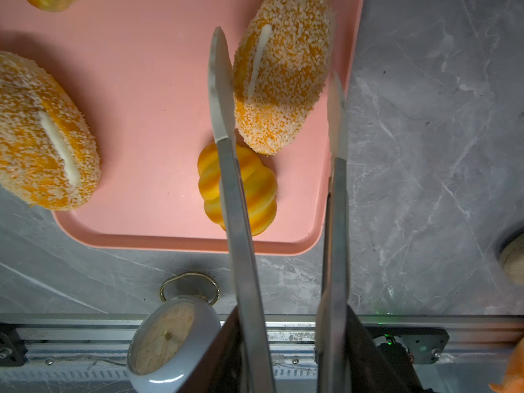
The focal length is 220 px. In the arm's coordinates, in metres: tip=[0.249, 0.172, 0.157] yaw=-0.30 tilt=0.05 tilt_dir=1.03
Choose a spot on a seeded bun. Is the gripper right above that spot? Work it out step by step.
Seeded bun: pixel (278, 102)
Where the gripper would land: (286, 182)
Gap right in the picture ≈ -0.005 m
Gap up in the picture ≈ 0.076 m
Picture right, in the arm's axes = (cos(yaw), sin(yaw)) = (cos(-0.30), sin(-0.30)) = (0.955, -0.296)
Picture up, in the arm's axes = (-sin(yaw), cos(yaw)) = (0.296, 0.955)
Move = gap right × picture right + gap up × picture up = -0.005 × (0.955, -0.296) + 0.076 × (0.296, 0.955) = (0.018, 0.074) m
New position = tip + move = (0.249, 0.172) + (0.018, 0.074) = (0.267, 0.246) m
Length of the move = √(0.018² + 0.074²) = 0.076 m
Lined up (within 0.02 m)? 0.076 ≥ 0.02, so no
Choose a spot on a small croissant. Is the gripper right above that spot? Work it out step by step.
Small croissant: pixel (261, 190)
Where the gripper would land: (286, 182)
Gap right in the picture ≈ -0.021 m
Gap up in the picture ≈ 0.009 m (measured in the arm's xy plane; from this camera angle, the point appears below the landing spot)
Picture right, in the arm's axes = (cos(yaw), sin(yaw)) = (cos(-0.30), sin(-0.30)) = (0.955, -0.296)
Picture up, in the arm's axes = (-sin(yaw), cos(yaw)) = (0.296, 0.955)
Move = gap right × picture right + gap up × picture up = -0.021 × (0.955, -0.296) + 0.009 × (0.296, 0.955) = (-0.017, 0.015) m
New position = tip + move = (0.249, 0.172) + (-0.017, 0.015) = (0.232, 0.187) m
Length of the move = √((-0.017)² + 0.015²) = 0.023 m
Lined up (within 0.02 m)? 0.023 ≥ 0.02, so no
